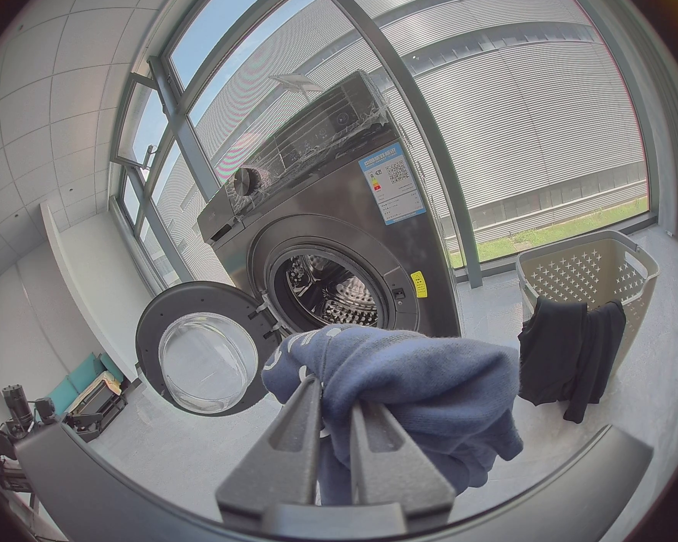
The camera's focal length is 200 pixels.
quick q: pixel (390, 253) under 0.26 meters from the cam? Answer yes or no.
No.
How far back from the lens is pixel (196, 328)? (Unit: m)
0.469
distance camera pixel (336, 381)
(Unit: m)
0.075
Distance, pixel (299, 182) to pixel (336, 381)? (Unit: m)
0.333
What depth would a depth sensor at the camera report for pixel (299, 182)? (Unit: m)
0.331
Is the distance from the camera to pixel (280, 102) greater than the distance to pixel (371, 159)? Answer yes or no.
Yes.
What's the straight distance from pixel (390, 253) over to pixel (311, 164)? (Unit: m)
0.201
